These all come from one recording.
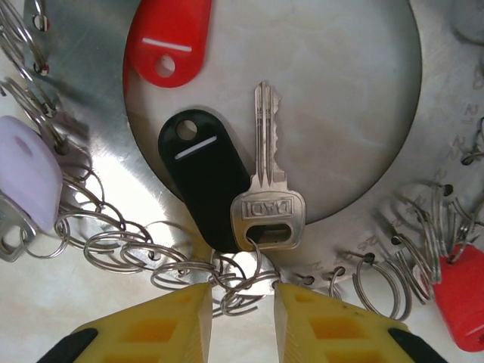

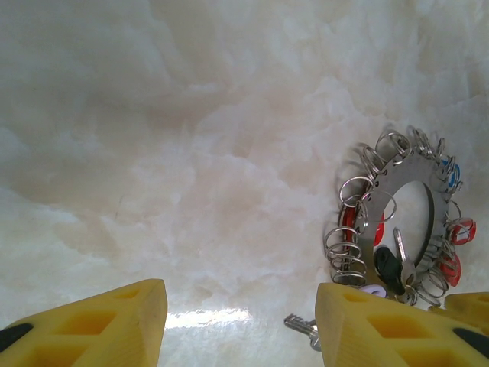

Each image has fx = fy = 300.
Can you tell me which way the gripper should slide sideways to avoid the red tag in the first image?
right
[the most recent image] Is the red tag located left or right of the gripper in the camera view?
right
